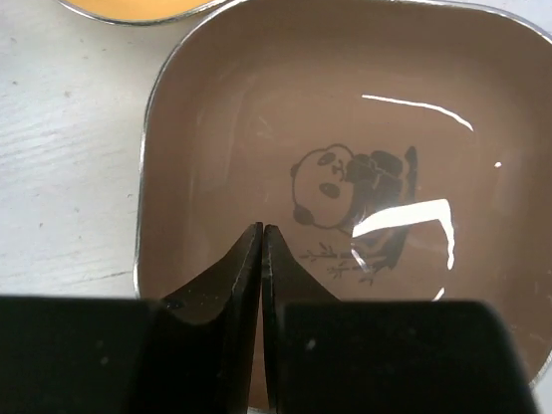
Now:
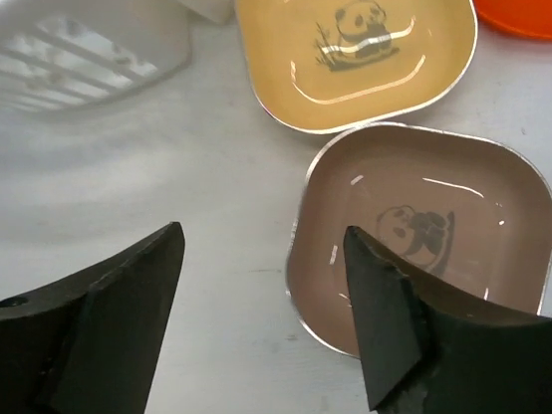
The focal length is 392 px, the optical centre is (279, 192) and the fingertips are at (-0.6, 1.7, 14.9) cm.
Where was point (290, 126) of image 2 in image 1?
[103, 14]
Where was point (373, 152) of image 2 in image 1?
[270, 50]
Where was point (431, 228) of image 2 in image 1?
[381, 178]
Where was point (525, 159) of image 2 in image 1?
[550, 40]
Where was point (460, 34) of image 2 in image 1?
out of view
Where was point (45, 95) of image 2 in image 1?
out of view
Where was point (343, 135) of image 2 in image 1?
[205, 22]
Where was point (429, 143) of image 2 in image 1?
[372, 24]
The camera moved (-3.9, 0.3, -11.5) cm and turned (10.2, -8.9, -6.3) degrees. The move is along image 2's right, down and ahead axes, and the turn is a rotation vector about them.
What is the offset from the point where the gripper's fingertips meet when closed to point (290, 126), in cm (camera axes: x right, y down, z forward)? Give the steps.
Same point in image 1: (103, 14)
Lens distortion: small
Without the rotation = (103, 14) rotated by (-10.2, 8.9, 6.3) degrees = (195, 86)
Shift in x = 195 - 290 = -95 px
Pixels from centre = 195 - 279 = -84 px
Depth = (focal length * move right - pixels from centre * move ahead) / shift = (392 * (-3.9) - (-84) * (-11.5)) / (-95) = (-1528.8 - 966) / (-95) = -2494.8 / (-95) = 26.3 cm
Right of the camera = (x - centre x) * depth / focal length = (290 - 279) * 26.3 / 392 = 0.7 cm
Down from the camera = (y - centre y) * depth / focal length = (126 - 192) * 26.3 / 392 = -4.4 cm
Offset = (right, down, depth) - fingertips = (0.7, -4.4, 26.3) - (-0.6, 1.7, 14.9) = (1.3, -6.1, 11.4) cm
Between the fingers? no
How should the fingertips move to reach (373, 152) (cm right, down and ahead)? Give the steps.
Same point in image 1: (270, 50)
Lens distortion: small
Without the rotation = (270, 50) rotated by (-10.2, 8.9, 6.3) degrees = (342, 127)
Shift in x = 342 - 373 = -31 px
Pixels from centre = 342 - 279 = 63 px
Depth = (focal length * move right - pixels from centre * move ahead) / shift = (392 * (-3.9) - 63 * (-11.5)) / (-31) = (-1528.8 - (-724.5)) / (-31) = -804.3 / (-31) = 25.9 cm
Right of the camera = (x - centre x) * depth / focal length = (373 - 279) * 25.9 / 392 = 6.2 cm
Down from the camera = (y - centre y) * depth / focal length = (152 - 192) * 25.9 / 392 = -2.6 cm
Offset = (right, down, depth) - fingertips = (6.2, -2.6, 25.9) - (-0.6, 1.7, 14.9) = (6.8, -4.3, 11.0) cm
Between the fingers? no
